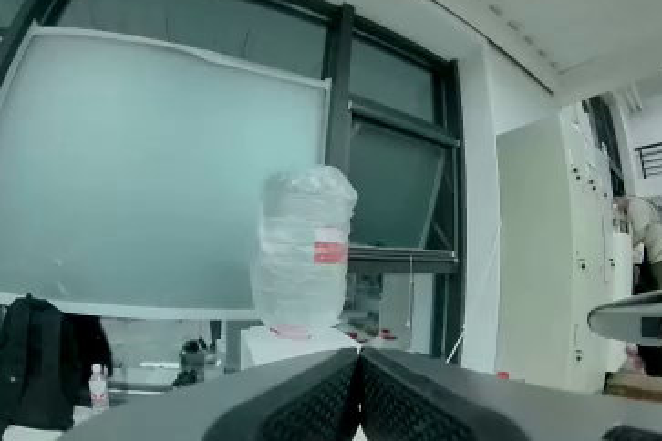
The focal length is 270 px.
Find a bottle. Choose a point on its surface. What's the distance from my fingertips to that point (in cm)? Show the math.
Where the fingertips would meet: pixel (369, 334), depth ≈ 11.0 cm
Bottle: pixel (305, 254), depth ≈ 66.4 cm
Ahead = object depth - fingertip depth = 66.4 - 11.0 = 55.4 cm
Right of the fingertips ≈ -12.0 cm
Down from the fingertips ≈ 6.0 cm
Total distance = √(ahead² + right² + down²) = √(55.4² + (-12.0)² + 6.0²) = 57.0 cm
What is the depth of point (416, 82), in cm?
187.5
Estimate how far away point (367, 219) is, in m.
1.525
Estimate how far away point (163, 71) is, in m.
1.046
